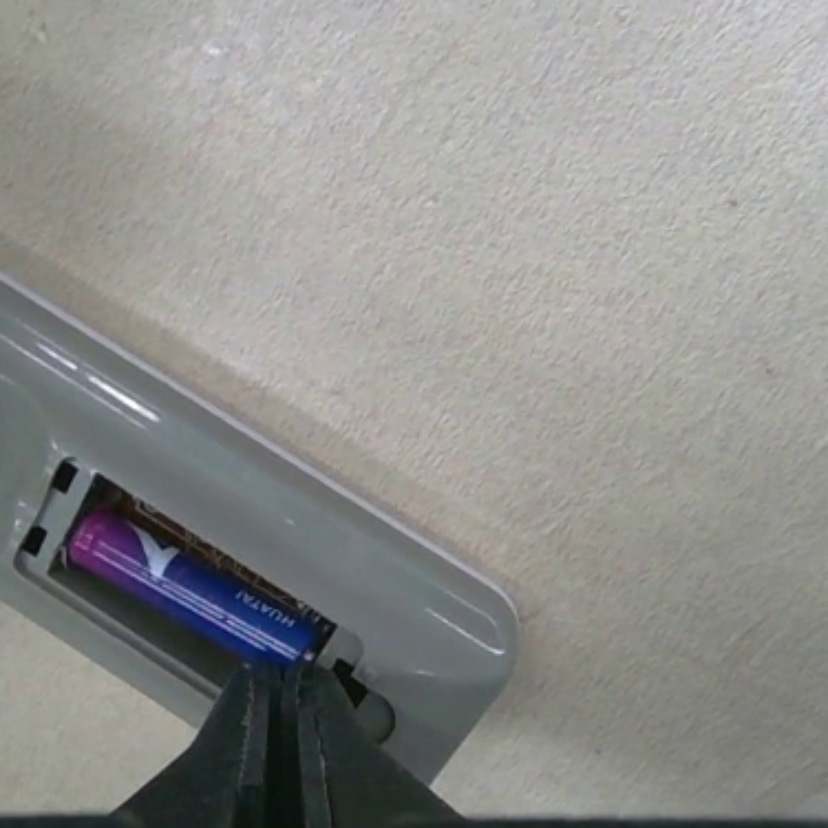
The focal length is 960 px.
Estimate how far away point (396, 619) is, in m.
0.149
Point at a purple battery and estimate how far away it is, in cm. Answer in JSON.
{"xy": [263, 632], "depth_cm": 15.3}
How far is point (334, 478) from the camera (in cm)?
16.4
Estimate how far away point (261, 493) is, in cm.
15.0
